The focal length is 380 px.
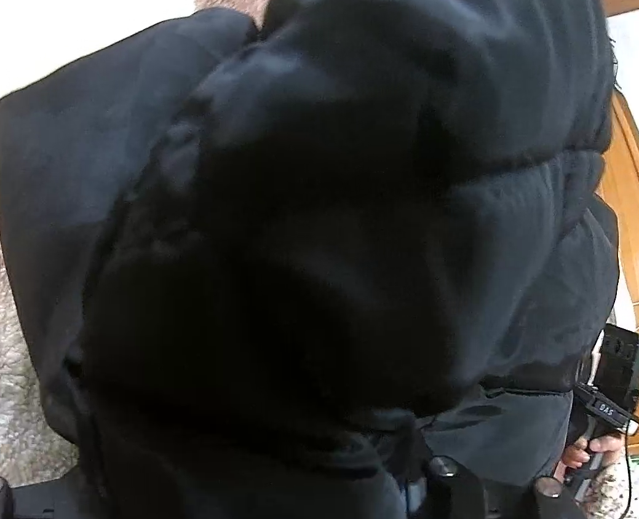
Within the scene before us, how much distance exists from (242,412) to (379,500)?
0.102ft

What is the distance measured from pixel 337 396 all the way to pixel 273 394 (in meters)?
0.011

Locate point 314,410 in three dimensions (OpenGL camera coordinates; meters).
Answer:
(0.000, -0.026, -0.062)

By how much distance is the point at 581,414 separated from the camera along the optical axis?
0.326 metres

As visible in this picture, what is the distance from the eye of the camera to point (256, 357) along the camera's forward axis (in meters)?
0.060

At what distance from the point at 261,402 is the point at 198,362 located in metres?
0.013

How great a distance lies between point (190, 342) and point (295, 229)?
0.025 m

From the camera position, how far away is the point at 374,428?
0.065 meters

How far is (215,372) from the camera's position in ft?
0.196

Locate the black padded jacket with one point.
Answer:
[80,208]

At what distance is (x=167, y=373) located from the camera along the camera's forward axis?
6.0cm

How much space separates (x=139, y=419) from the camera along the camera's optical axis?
0.061m

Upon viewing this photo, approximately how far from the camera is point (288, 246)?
0.058 meters

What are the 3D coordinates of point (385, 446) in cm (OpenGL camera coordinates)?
(1.4, -3.6, -6.7)

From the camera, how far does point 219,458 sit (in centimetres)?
5.9
